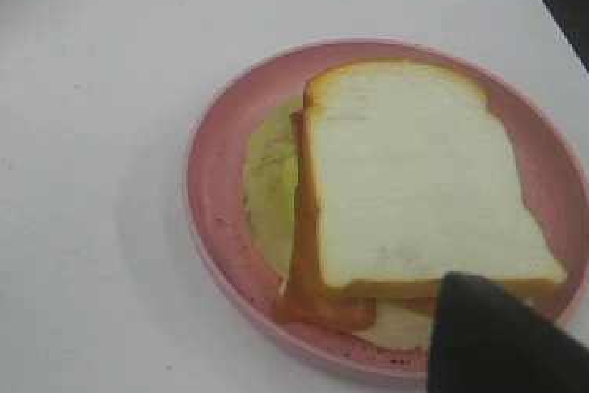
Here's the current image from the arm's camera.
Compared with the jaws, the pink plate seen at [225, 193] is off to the right.
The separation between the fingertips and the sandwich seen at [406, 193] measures 27.7 cm.
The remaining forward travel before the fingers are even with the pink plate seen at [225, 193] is 29.0 cm.
